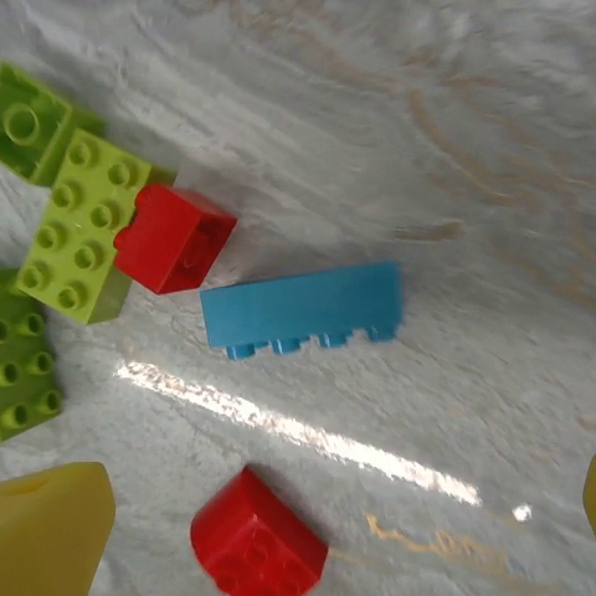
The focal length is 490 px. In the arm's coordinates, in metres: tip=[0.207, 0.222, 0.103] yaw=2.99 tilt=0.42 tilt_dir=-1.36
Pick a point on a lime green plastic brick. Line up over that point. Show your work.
Lime green plastic brick: pixel (0, 385)
Spot straight below the gripper: (384, 380)
Gap right in the picture ≈ -0.139 m
Gap up in the picture ≈ 0.002 m
Picture right, in the arm's axes = (cos(yaw), sin(yaw)) = (cos(2.99), sin(2.99)) = (-0.989, 0.151)
Picture up, in the arm's axes = (-sin(yaw), cos(yaw)) = (-0.151, -0.989)
Move = gap right × picture right + gap up × picture up = -0.139 × (-0.989, 0.151) + 0.002 × (-0.151, -0.989) = (0.137, -0.023) m
New position = tip + move = (0.207, 0.222) + (0.137, -0.023) = (0.344, 0.199) m
Distance to move = √(0.137² + (-0.023)²) = 0.139 m
Lined up before the move (within 0.02 m)? 0.139 ≥ 0.02, so no
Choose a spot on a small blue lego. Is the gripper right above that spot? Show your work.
Small blue lego: pixel (325, 304)
Spot straight below the gripper: (384, 380)
Gap right in the picture ≈ -0.016 m
Gap up in the picture ≈ 0.031 m
Picture right, in the arm's axes = (cos(yaw), sin(yaw)) = (cos(2.99), sin(2.99)) = (-0.989, 0.151)
Picture up, in the arm's axes = (-sin(yaw), cos(yaw)) = (-0.151, -0.989)
Move = gap right × picture right + gap up × picture up = -0.016 × (-0.989, 0.151) + 0.031 × (-0.151, -0.989) = (0.011, -0.033) m
New position = tip + move = (0.207, 0.222) + (0.011, -0.033) = (0.218, 0.189) m
Distance to move = √(0.011² + (-0.033)²) = 0.035 m
Lined up (within 0.02 m)? 0.035 ≥ 0.02, so no
